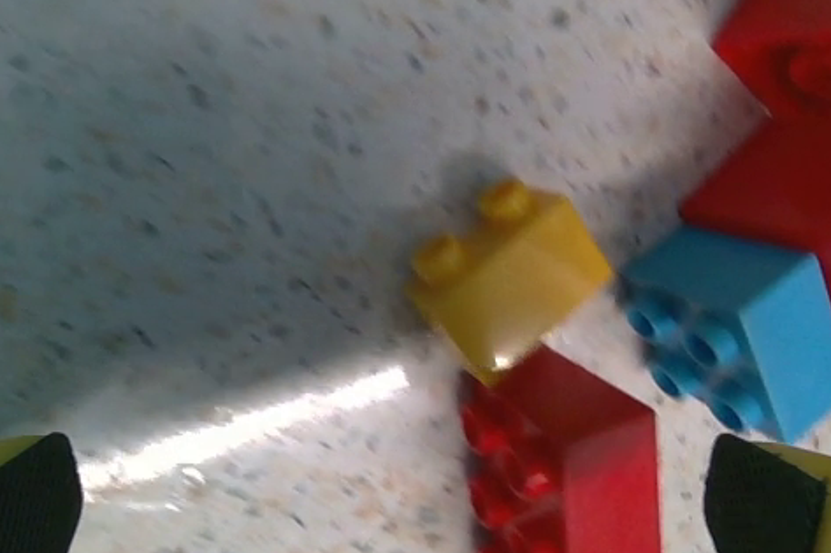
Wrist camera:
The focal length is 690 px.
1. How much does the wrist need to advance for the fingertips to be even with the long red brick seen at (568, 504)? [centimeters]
about 1.0 cm
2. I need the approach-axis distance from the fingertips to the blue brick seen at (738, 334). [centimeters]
about 3.0 cm
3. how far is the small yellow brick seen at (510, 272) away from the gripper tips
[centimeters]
about 4.1 cm
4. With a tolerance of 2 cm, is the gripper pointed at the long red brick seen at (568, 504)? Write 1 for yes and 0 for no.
0
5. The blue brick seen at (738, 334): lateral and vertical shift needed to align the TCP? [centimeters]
6.0 cm to the right; 0.2 cm up
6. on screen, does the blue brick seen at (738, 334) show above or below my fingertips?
above
